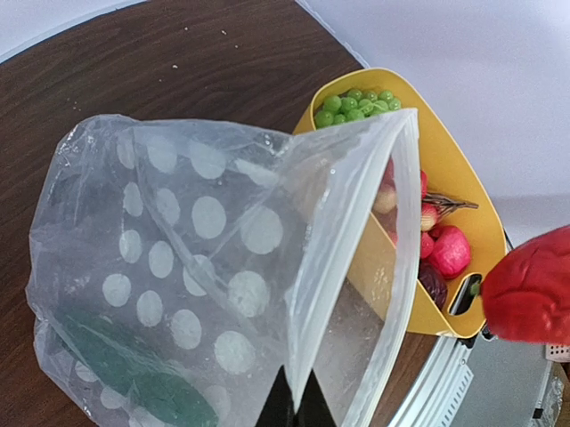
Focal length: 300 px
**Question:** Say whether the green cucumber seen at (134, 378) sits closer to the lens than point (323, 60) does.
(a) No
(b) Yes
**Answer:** b

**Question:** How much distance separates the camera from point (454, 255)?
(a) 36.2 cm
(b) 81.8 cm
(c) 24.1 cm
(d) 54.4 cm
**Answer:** a

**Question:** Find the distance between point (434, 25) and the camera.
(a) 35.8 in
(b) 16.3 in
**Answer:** b

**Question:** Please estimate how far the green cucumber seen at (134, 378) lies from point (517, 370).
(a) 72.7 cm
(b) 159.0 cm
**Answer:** a

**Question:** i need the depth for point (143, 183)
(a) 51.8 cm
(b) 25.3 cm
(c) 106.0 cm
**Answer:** b

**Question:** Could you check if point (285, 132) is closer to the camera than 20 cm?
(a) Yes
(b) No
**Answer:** b

